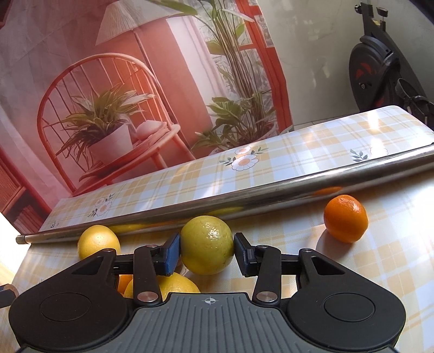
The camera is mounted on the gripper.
In this picture, how far from the camera is the lemon located at 207,244?
~12.6 centimetres.
how far is it the lemon located at 207,244 to the orange located at 346,218
~10.6 centimetres.
how far past the spot at pixel 266,221 is the spot at pixel 114,44, depth-wise
~23.3 centimetres.
Could you estimate how far the orange located at 346,218 is from the camera?
~12.6 centimetres.
